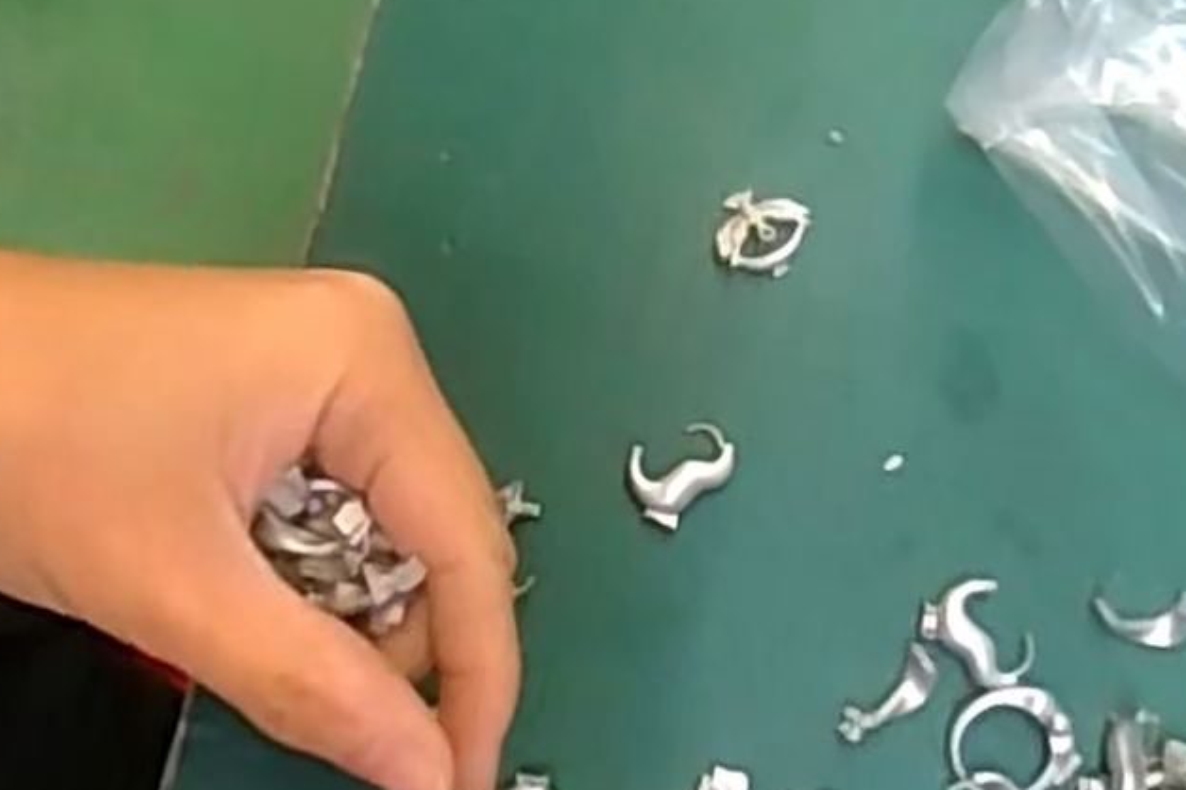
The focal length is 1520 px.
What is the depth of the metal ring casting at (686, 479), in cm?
28.4
